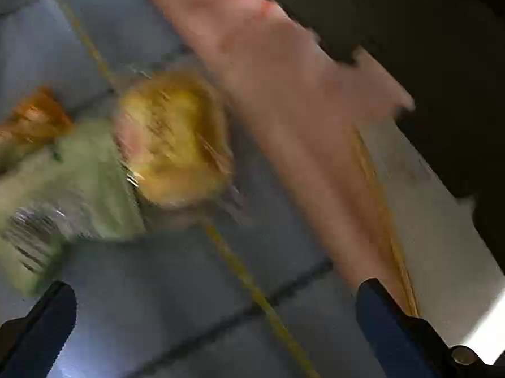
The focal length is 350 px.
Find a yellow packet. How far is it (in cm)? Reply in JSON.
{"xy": [175, 144], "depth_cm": 19.7}
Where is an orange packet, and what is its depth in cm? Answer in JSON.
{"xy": [17, 134], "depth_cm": 22.0}
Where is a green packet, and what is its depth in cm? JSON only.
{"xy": [62, 207], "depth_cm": 19.9}
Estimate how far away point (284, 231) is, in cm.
20.1
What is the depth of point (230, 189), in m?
0.21
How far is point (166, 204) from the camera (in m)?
0.20
